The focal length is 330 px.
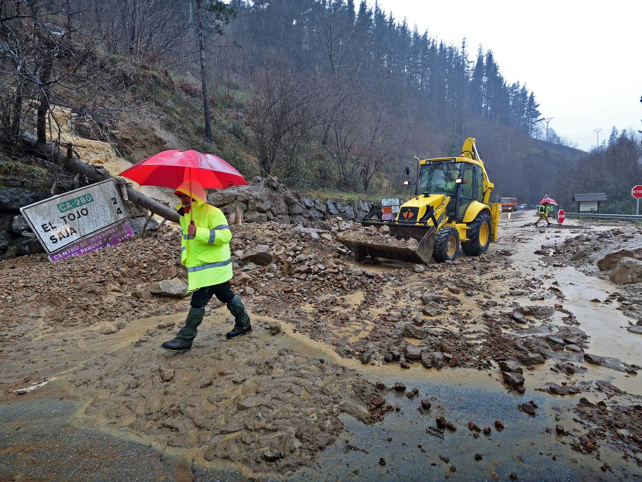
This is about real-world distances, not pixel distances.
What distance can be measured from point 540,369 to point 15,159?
10137 mm

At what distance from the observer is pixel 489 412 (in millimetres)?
2656

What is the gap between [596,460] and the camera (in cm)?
211

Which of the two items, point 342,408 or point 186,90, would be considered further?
point 186,90

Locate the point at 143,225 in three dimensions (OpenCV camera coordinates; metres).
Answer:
(-4.21, -0.38, 7.97)

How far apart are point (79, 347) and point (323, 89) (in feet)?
50.5

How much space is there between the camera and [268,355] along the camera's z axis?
3537 mm

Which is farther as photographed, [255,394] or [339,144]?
[339,144]

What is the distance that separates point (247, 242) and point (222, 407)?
4931mm

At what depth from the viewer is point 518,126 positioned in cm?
6951

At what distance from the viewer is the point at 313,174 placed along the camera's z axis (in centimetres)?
1631

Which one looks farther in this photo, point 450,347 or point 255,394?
point 450,347

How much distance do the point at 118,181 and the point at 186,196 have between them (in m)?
4.97

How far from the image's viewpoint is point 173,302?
532 cm

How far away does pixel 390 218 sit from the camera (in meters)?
8.79

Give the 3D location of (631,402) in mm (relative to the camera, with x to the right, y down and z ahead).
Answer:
(2651, 1377, 2671)

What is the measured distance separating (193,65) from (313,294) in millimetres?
21155

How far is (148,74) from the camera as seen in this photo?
553 inches

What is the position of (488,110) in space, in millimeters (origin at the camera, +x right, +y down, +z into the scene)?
(34674, -26932, 65940)

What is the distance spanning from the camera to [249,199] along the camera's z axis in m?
11.0

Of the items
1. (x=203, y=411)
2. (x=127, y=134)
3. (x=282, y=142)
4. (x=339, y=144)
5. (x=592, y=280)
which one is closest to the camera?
(x=203, y=411)

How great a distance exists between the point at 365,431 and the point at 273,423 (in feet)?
2.30

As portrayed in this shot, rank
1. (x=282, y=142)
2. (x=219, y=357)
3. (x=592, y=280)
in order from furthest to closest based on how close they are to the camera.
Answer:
(x=282, y=142) → (x=592, y=280) → (x=219, y=357)
